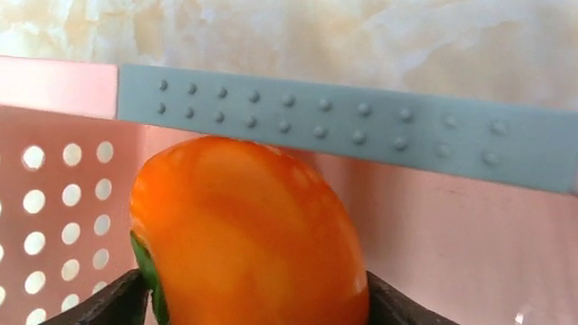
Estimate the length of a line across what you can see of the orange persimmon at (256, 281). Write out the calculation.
Physical size ≈ 5.7 cm
Edges: (154, 309), (362, 254)
Size in pixels = sqrt((362 - 154)^2 + (309 - 254)^2) = 215 px
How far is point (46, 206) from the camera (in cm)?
15.6
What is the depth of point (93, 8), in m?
0.182
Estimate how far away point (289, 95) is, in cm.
7.4
